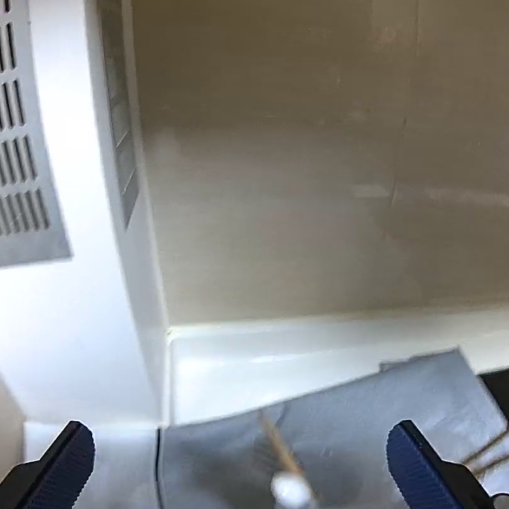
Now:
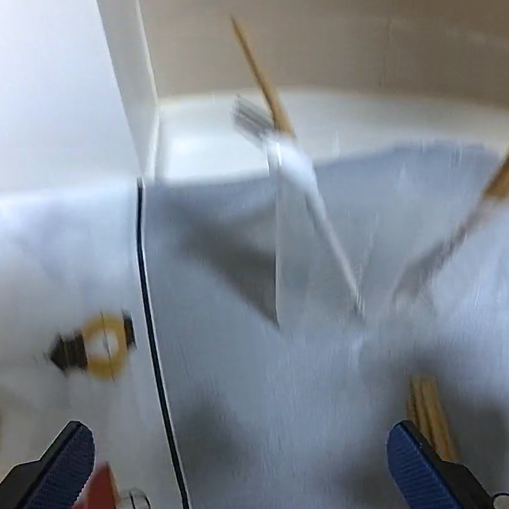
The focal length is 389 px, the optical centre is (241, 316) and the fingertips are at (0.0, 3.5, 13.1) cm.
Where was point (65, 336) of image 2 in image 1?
out of view
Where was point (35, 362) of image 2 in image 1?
out of view
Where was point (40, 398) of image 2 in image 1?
out of view
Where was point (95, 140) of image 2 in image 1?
[117, 389]
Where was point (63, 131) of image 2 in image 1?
[92, 384]
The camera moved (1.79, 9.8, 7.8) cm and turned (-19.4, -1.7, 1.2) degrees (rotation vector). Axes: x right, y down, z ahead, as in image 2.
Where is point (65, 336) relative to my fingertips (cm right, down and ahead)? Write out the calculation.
Same point in image 1: out of view, so can't triangulate
Depth by eye: about 29.4 cm
Right of the camera: about -14.3 cm
Down from the camera: about 1.6 cm
From the fingertips = (right, down, depth) - fingertips = (-14.3, 1.6, 29.4) - (0.0, 3.5, 13.1) = (-14.3, -1.9, 16.3) cm
Is that point where the fingertips would close? no
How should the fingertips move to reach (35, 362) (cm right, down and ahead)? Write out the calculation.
Same point in image 1: out of view, so can't triangulate
Depth by eye: about 27.7 cm
Right of the camera: about -16.3 cm
Down from the camera: about 3.7 cm
From the fingertips = (right, down, depth) - fingertips = (-16.3, 3.7, 27.7) - (0.0, 3.5, 13.1) = (-16.3, 0.2, 14.6) cm
Is that point where the fingertips would close? no
